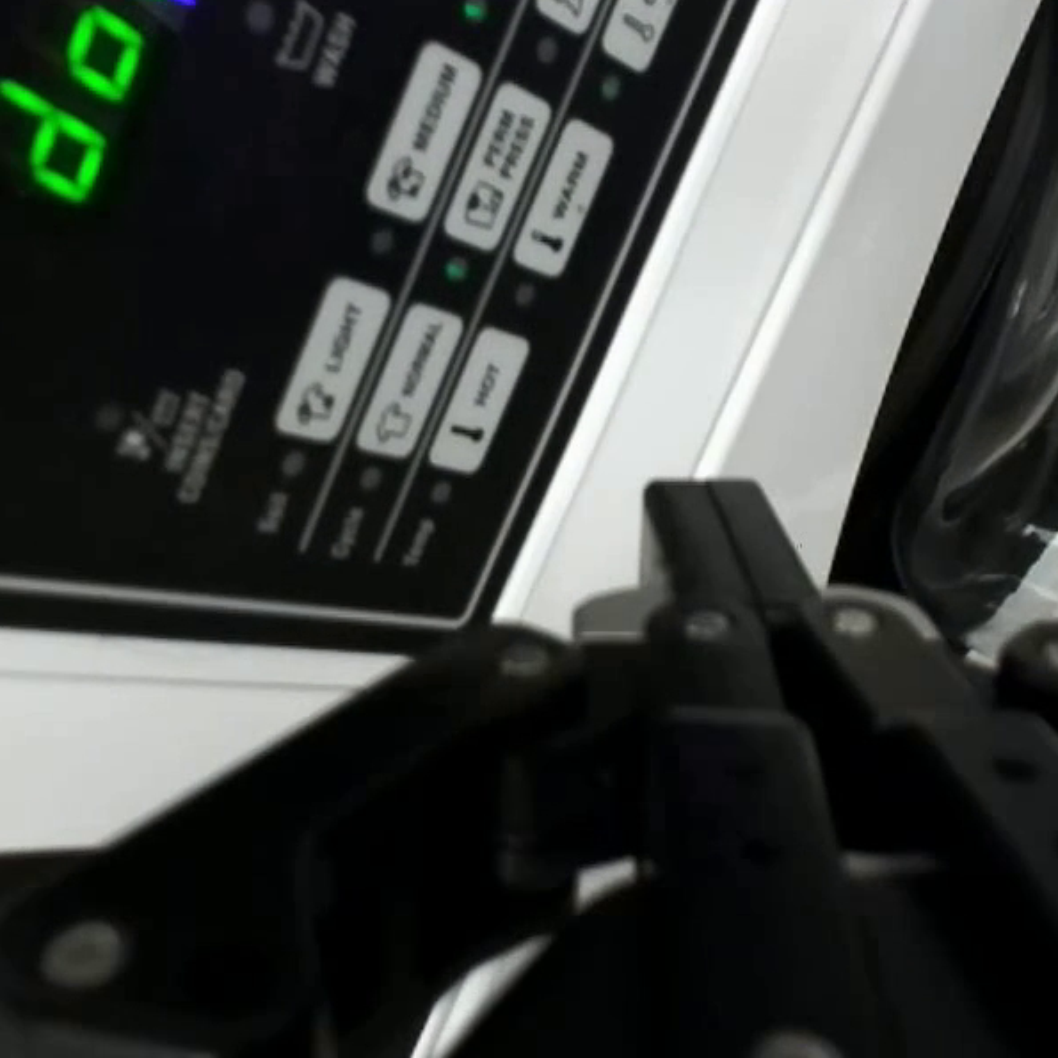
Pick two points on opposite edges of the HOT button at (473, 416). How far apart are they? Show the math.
Actual span ≈ 2.4 cm
Edge pixels: (451, 470), (508, 332)
Apparent span = √((508 - 451)² + (470 - 332)²) = 149 px
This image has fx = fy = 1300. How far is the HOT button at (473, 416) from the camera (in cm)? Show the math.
Distance = focal length × actual span / apparent span = 1300 × 2.4 / 149 = 20.9 cm
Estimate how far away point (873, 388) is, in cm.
31.1
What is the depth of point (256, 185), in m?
0.169
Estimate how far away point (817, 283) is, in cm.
26.3
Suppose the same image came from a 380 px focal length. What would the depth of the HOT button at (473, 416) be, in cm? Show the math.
Distance = focal length × actual span / apparent span = 380 × 2.4 / 149 = 6.1 cm
